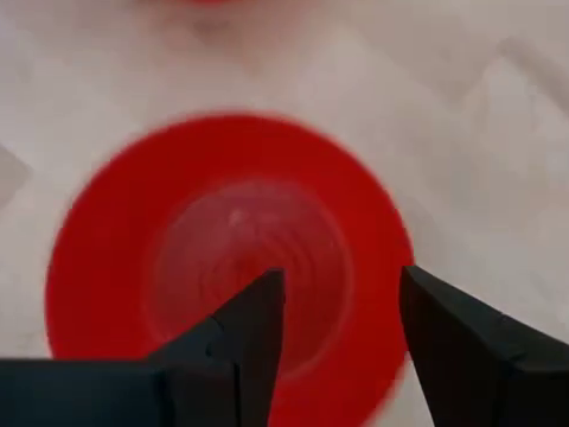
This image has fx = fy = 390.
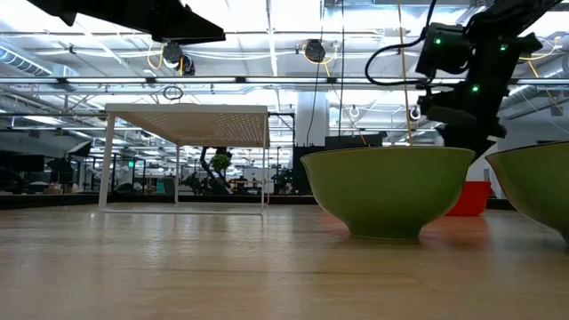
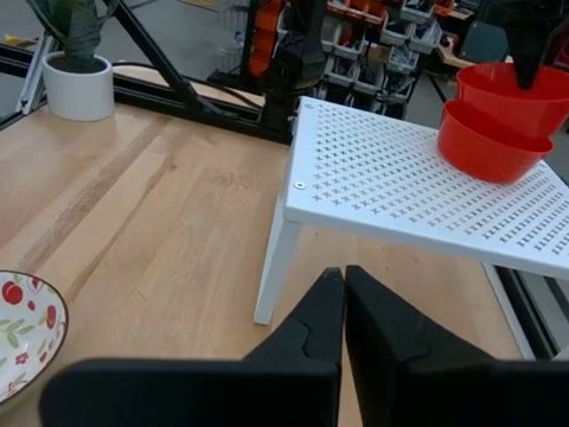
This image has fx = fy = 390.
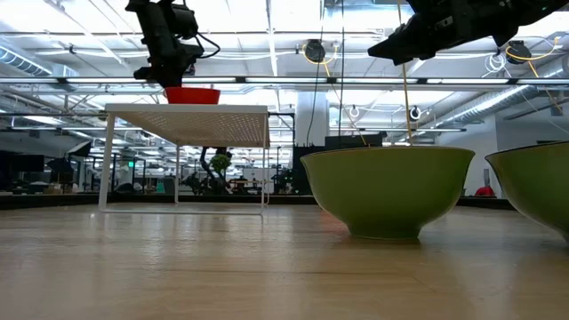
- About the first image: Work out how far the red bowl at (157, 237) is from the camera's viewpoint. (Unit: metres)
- 0.165 metres
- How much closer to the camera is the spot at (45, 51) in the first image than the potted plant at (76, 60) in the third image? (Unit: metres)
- 0.441 metres
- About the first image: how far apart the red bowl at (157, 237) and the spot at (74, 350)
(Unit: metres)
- 0.052 metres
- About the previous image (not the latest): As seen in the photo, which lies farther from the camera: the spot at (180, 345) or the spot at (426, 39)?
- The spot at (426, 39)
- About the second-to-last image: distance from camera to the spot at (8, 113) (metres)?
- 0.636 metres
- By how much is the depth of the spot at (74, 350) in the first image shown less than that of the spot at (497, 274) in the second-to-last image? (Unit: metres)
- 0.388 metres
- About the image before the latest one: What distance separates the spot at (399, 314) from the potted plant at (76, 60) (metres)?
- 0.711 metres
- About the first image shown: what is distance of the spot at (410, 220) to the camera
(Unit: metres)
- 0.172 metres
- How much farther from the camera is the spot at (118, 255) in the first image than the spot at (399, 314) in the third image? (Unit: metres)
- 0.087 metres
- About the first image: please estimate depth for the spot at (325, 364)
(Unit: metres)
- 0.161 metres
